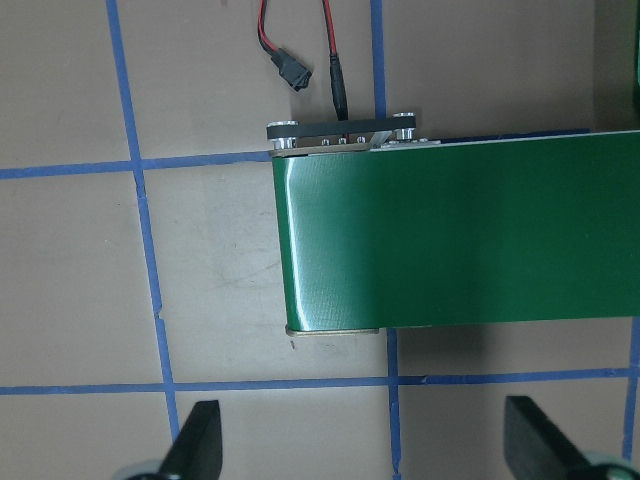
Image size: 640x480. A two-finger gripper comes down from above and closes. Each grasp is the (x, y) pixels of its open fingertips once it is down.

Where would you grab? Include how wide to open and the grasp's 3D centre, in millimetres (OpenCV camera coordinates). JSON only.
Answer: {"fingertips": [[275, 89], [303, 50]], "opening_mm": 42, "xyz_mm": [-30, -157, 423]}

